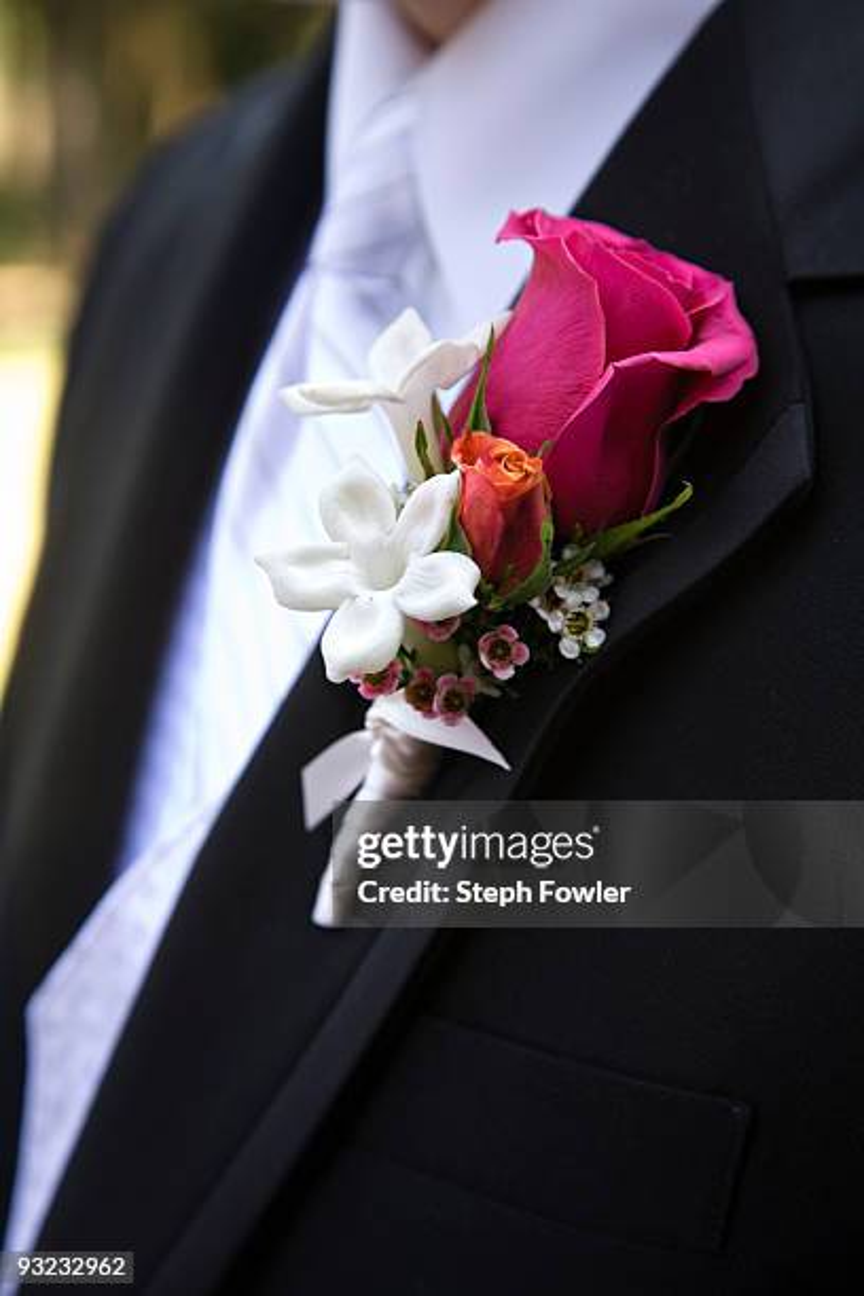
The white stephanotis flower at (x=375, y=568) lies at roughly 47.8 centimeters from the camera.
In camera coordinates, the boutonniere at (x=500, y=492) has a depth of 48.4 centimeters.
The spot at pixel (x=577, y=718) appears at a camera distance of 54.5 centimeters.
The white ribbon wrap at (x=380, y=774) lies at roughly 55.0 centimeters from the camera.
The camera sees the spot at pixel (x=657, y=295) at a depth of 49.4 centimeters.
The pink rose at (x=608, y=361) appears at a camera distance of 49.8 centimeters.
